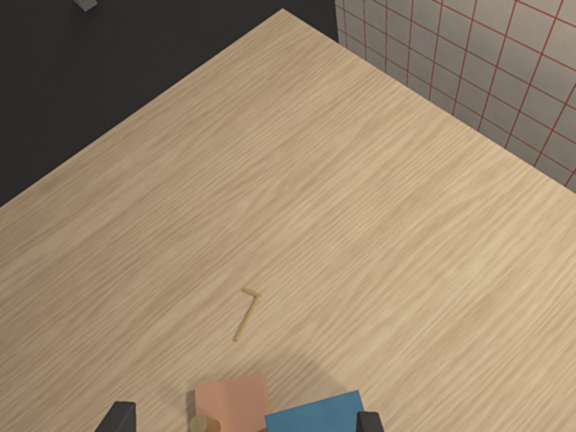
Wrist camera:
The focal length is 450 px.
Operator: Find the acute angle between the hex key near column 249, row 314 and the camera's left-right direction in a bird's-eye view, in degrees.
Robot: About 64°.
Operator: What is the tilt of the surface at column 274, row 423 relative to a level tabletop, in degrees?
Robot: About 0°.
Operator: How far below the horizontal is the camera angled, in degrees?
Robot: About 59°.
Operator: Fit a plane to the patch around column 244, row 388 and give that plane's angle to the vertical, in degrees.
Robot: About 90°.
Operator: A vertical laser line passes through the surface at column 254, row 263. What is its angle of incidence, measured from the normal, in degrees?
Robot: About 0°.
